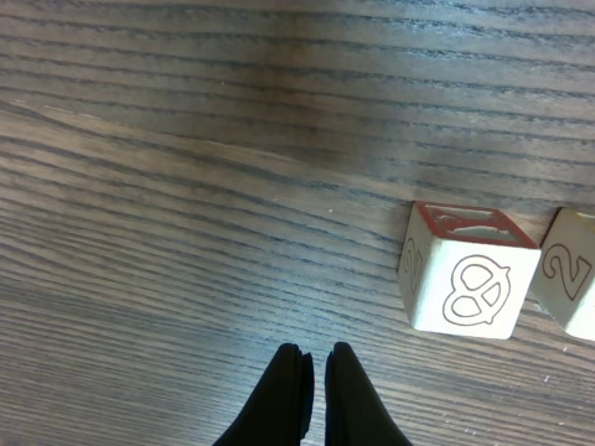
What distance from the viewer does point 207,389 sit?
17.4cm

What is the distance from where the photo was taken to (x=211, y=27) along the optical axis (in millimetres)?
118

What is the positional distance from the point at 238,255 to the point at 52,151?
0.07 m

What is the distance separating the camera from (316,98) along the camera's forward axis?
0.407ft

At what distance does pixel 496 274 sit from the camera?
0.11 metres

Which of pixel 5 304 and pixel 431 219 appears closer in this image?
pixel 431 219

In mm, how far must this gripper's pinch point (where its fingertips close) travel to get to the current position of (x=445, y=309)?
47

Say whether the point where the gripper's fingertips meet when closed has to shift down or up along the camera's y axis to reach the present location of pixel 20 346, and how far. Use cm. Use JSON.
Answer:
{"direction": "down", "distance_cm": 1.9}

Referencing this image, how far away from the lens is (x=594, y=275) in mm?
111

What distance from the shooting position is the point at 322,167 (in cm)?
13.3

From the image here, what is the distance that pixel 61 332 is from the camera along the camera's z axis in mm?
167

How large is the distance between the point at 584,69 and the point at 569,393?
0.13 meters

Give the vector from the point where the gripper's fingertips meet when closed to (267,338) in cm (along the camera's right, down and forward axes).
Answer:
(-1.3, 1.3, 6.6)

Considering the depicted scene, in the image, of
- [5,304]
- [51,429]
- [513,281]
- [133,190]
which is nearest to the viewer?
[513,281]

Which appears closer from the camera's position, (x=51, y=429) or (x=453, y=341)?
(x=453, y=341)

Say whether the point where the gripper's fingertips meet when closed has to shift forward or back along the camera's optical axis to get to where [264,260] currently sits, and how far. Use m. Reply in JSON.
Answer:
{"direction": "forward", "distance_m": 0.052}

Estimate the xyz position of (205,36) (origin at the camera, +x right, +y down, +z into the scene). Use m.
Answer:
(-0.027, -0.055, 0.119)

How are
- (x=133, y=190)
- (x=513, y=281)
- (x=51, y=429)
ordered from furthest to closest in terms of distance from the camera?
(x=51, y=429) → (x=133, y=190) → (x=513, y=281)

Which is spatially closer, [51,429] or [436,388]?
[436,388]

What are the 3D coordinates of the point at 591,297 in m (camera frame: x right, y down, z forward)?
(0.083, 0.021, 0.111)

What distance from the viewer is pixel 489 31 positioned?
0.373 feet

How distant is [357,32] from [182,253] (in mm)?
95

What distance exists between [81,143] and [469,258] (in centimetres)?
12.7

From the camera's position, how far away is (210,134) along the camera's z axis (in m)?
0.13

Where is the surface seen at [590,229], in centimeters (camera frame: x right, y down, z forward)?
(8.7, 0.2, 11.6)

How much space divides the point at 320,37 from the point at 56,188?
0.340ft
